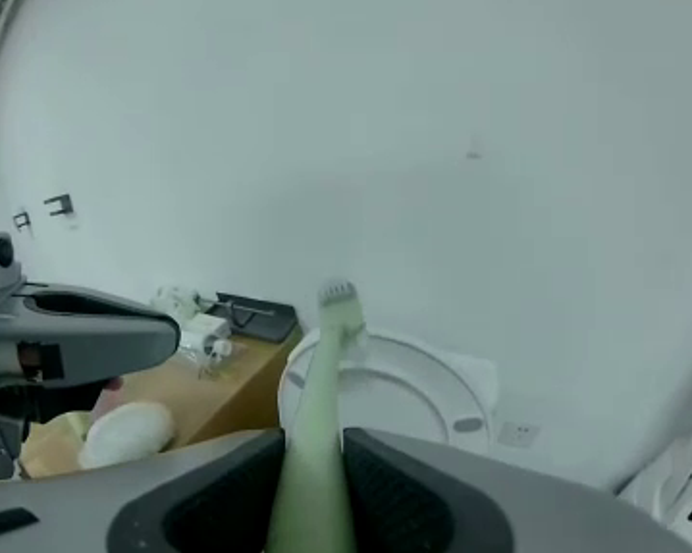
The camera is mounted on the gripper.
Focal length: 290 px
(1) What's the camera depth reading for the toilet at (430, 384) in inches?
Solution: 15.0
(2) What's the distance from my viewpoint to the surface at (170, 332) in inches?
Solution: 5.7
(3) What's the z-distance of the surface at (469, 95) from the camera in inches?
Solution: 17.2
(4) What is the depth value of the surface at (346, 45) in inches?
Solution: 18.5
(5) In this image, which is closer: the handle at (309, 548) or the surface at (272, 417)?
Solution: handle at (309, 548)
